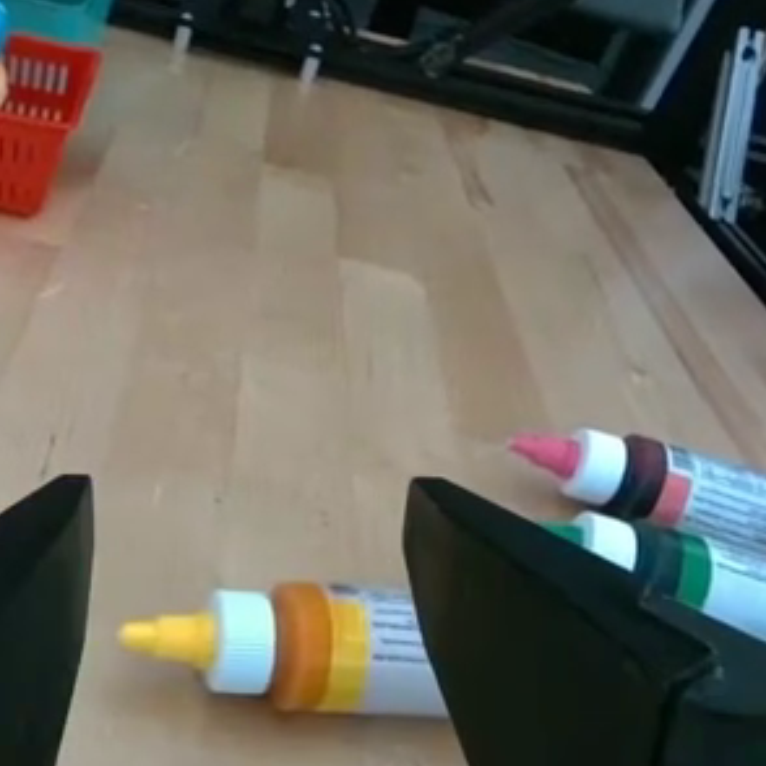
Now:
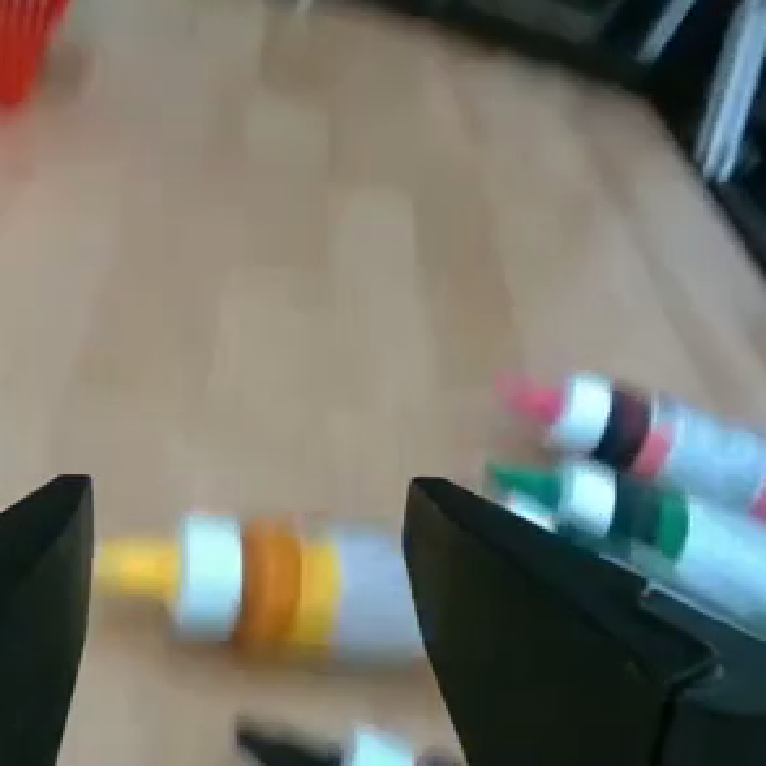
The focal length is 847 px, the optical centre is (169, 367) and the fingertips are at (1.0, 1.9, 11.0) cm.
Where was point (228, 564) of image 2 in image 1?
[261, 626]
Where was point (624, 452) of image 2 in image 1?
[642, 497]
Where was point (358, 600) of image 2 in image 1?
[387, 658]
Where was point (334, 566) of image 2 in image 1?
[363, 625]
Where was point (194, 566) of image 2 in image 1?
[228, 629]
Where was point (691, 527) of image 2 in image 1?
[715, 570]
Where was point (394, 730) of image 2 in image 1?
out of view
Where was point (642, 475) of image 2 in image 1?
[662, 520]
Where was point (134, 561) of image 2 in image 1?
[171, 629]
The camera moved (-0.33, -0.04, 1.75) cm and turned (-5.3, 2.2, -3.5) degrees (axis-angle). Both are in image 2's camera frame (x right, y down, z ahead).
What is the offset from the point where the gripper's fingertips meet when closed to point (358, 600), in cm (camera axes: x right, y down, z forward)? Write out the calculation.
In image 1: (387, 658)
Lens distortion: small
Corrected for the turn = (387, 658) rotated by (5.3, -2.2, 3.5) degrees = (332, 582)
Shift in x = 332 - 358 = -26 px
Pixels from centre = 332 - 169 = 163 px
Depth = (focal length * move right - pixels from centre * move ahead) / shift = (847 * (-0.33) - 163 * 1.75) / (-26) = (-279.51 - 285.25) / (-26) = -564.76 / (-26) = 21.7 cm
Right of the camera = (x - centre x) * depth / focal length = (358 - 169) * 21.7 / 847 = 4.8 cm
Down from the camera = (y - centre y) * depth / focal length = (600 - 367) * 21.7 / 847 = 6.0 cm
From the fingertips = (right, down, depth) - fingertips = (4.8, 6.0, 21.7) - (1.0, 1.9, 11.0) = (3.8, 4.1, 10.7) cm
Between the fingers? no
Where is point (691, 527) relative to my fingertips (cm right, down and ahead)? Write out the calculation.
In image 1: (715, 570)
Lens distortion: small
Corrected for the turn = (715, 570) rotated by (5.3, -2.2, 3.5) degrees = (650, 515)
Shift in x = 650 - 691 = -41 px
Pixels from centre = 650 - 169 = 481 px
Depth = (focal length * move right - pixels from centre * move ahead) / shift = (847 * (-0.33) - 481 * 1.75) / (-41) = (-279.51 - 841.75) / (-41) = -1121.26 / (-41) = 27.3 cm
Right of the camera ≈ 17.0 cm
Down from the camera ≈ 5.2 cm
From the fingertips = (right, down, depth) - fingertips = (17.0, 5.2, 27.3) - (1.0, 1.9, 11.0) = (16.0, 3.3, 16.3) cm
Between the fingers? no
